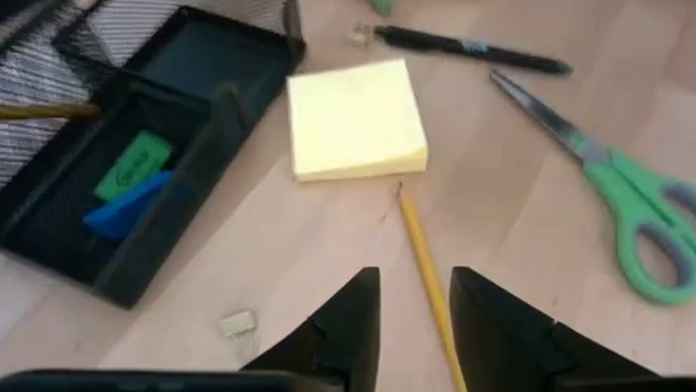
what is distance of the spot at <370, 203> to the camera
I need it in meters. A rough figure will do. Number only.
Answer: 0.25
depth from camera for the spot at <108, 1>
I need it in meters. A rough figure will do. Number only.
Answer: 0.26
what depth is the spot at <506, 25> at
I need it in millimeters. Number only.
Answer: 326
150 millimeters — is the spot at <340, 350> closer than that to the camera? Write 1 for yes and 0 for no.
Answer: 1
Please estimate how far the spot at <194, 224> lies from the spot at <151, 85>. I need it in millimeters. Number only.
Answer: 78
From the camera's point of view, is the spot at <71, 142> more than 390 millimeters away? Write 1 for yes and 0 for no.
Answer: 0
